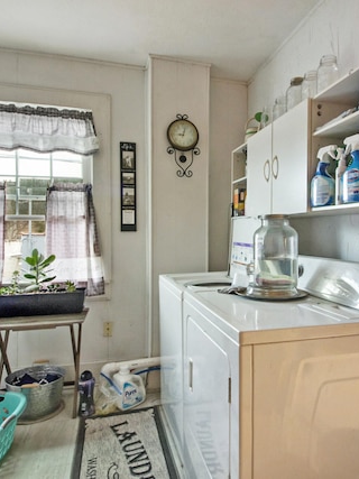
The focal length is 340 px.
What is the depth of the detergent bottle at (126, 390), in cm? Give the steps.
Edge pixels: (124, 364), (133, 408)
True size ≈ 30.7 cm
Apparent size = √((133 - 124)² + (408 - 364)²) = 45 px
Depth = focal length · true size / apparent size = 340 · 30.7 / 45 = 232.0 cm
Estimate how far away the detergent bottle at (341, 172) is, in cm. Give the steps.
Edge pixels: (343, 147), (336, 205)
True size ≈ 23.0 cm
Apparent size = √((343 - 336)² + (205 - 147)²) = 58 px
Depth = focal length · true size / apparent size = 340 · 23.0 / 58 = 134.8 cm
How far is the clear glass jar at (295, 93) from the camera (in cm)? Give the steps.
Edge pixels: (294, 77), (292, 107)
True size ≈ 16.5 cm
Apparent size = √((294 - 292)² + (107 - 77)²) = 30 px
Depth = focal length · true size / apparent size = 340 · 16.5 / 30 = 187.0 cm
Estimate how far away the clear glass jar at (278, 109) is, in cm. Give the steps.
Edge pixels: (279, 95), (278, 117)
True size ≈ 12.9 cm
Apparent size = √((279 - 278)² + (117 - 95)²) = 22 px
Depth = focal length · true size / apparent size = 340 · 12.9 / 22 = 199.4 cm
